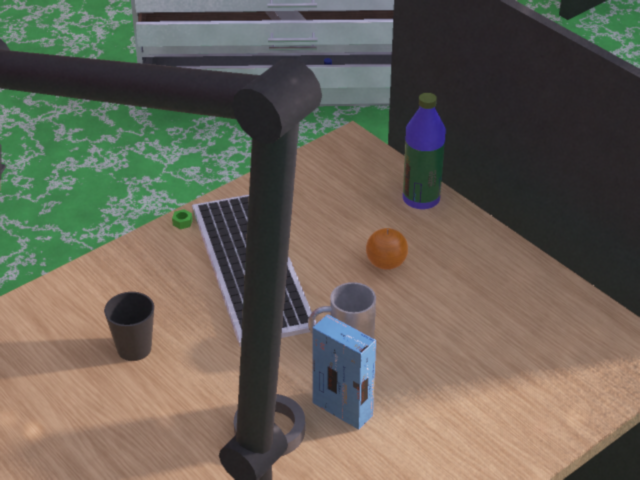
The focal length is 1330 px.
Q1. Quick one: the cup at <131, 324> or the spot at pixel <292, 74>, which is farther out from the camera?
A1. the cup at <131, 324>

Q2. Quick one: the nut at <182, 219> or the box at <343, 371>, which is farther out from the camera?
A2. the nut

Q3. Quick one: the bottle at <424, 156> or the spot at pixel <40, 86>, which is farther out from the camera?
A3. the bottle at <424, 156>

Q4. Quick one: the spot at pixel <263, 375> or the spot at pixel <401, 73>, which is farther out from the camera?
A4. the spot at pixel <401, 73>

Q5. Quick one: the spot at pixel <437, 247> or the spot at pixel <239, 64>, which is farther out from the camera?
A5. the spot at pixel <239, 64>

